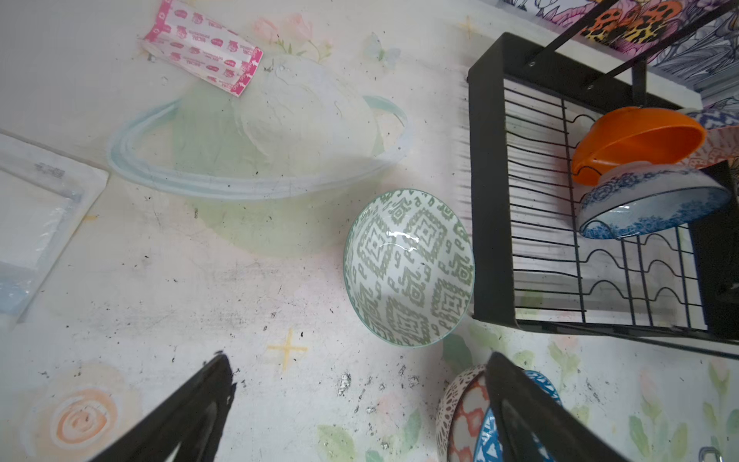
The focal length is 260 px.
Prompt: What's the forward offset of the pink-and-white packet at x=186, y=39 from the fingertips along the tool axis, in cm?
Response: 22.1 centimetres

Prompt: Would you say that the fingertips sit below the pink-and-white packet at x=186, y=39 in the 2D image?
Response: yes

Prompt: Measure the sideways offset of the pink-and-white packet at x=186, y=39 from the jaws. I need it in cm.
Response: 15.5 centimetres left

